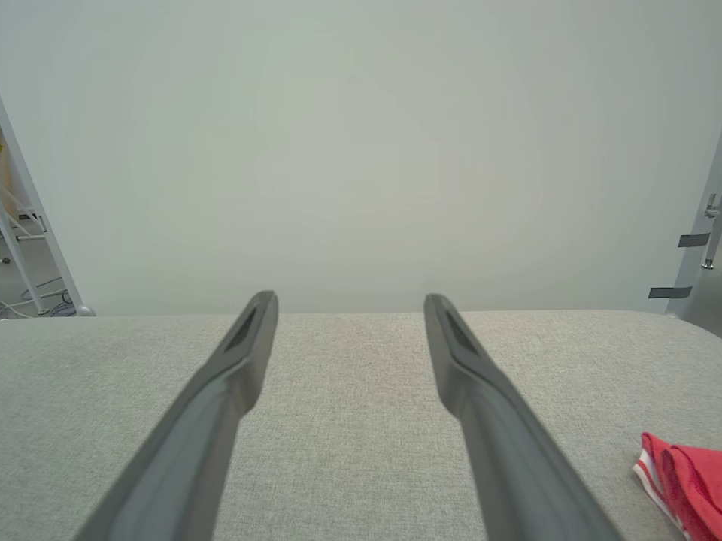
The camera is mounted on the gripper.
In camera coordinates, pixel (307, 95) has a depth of 56.3cm.
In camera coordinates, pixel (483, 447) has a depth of 6.9cm.
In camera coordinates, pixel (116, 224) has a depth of 70.1cm.
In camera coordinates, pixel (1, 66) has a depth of 58.8cm.
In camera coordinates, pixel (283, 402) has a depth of 31.9cm.
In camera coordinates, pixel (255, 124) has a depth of 58.9cm.
